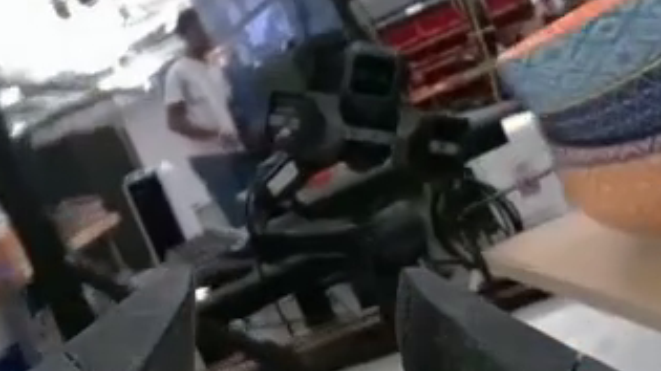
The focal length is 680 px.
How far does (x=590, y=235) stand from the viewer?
1.481 feet

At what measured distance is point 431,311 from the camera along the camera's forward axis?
94 mm

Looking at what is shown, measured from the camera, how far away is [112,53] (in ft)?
16.166

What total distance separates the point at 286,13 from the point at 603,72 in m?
1.006

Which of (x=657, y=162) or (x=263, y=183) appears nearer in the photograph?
(x=657, y=162)

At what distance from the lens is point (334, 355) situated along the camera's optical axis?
2.571 feet

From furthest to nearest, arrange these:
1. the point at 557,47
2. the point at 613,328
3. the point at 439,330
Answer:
the point at 613,328
the point at 557,47
the point at 439,330

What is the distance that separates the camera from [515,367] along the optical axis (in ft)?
0.245

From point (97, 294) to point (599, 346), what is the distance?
0.568 metres

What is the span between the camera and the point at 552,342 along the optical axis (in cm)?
8.2

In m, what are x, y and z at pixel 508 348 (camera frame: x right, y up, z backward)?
(0.019, -0.018, -0.079)

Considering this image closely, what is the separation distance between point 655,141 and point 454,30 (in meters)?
5.313

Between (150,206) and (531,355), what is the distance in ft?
7.268

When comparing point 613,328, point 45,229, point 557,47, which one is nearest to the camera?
point 557,47

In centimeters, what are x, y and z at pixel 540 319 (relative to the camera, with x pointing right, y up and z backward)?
(20.1, -13.1, -70.0)

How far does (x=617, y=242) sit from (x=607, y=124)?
0.092 metres

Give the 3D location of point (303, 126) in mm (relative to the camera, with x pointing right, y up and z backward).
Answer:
(-27, 53, -612)

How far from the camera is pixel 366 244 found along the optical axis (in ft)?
2.533

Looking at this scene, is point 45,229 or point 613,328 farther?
point 45,229

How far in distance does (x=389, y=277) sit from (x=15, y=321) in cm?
259.1

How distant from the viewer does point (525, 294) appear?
0.771 m

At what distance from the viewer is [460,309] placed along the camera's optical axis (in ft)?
0.301

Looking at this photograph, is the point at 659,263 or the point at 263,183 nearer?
the point at 659,263
